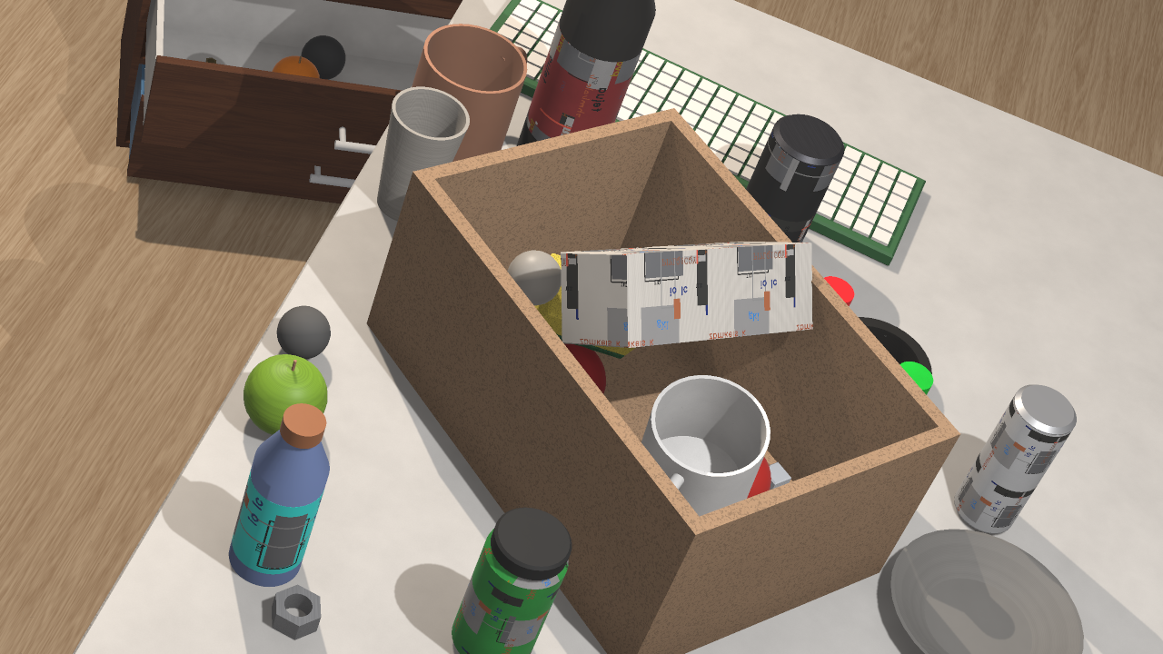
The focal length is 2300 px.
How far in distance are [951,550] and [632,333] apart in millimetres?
373

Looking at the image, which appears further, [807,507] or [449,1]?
[449,1]

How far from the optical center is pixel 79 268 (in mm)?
2811

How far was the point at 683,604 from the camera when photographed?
1.655 metres

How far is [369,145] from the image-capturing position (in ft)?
9.099

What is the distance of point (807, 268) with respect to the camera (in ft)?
5.890

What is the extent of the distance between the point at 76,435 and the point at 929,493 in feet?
3.678

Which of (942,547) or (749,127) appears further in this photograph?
(749,127)

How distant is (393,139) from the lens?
1.913m

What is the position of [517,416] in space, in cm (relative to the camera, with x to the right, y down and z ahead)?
(-4.8, 6.7, 172.4)

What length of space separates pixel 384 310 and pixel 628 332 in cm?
26.9

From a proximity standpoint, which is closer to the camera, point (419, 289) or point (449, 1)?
point (419, 289)

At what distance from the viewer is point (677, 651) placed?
1.713 metres

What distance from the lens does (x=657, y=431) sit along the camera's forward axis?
177.0 centimetres

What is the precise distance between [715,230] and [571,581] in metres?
0.335

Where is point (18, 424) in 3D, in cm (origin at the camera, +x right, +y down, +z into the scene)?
(-64.1, 11.1, 261.6)

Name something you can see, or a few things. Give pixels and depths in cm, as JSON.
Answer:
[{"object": "ball", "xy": [536, 275], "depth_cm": 175.7}, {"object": "bottle", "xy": [281, 500], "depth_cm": 159.3}]

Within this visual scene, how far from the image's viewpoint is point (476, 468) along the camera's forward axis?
179.0cm
